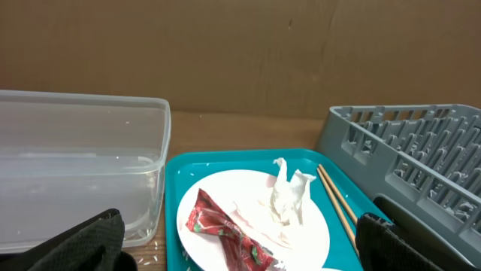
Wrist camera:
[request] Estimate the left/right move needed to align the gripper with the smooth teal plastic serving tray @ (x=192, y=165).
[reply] left: 3.2 inches
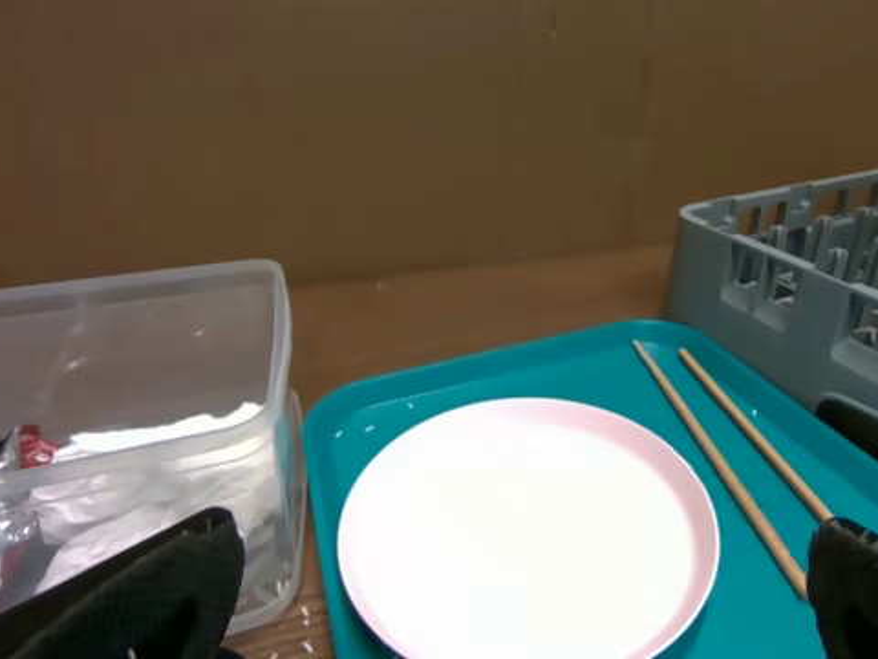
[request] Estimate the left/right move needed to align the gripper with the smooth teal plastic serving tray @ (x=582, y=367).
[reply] right: 1.6 inches
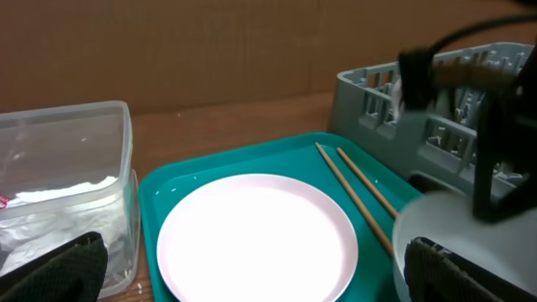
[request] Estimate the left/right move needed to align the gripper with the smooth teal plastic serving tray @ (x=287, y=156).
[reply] right: 1.7 inches
